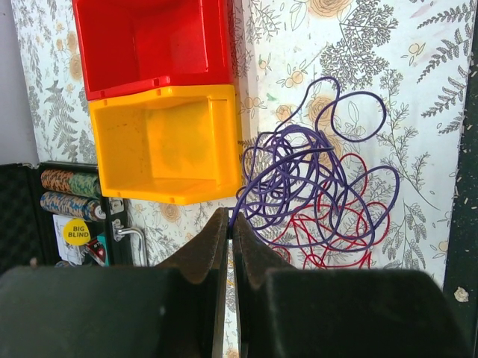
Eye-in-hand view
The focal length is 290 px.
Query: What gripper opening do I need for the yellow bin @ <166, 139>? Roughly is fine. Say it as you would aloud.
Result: Twelve centimetres.
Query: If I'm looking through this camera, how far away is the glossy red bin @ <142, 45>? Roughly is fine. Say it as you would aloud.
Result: Thirty-nine centimetres.
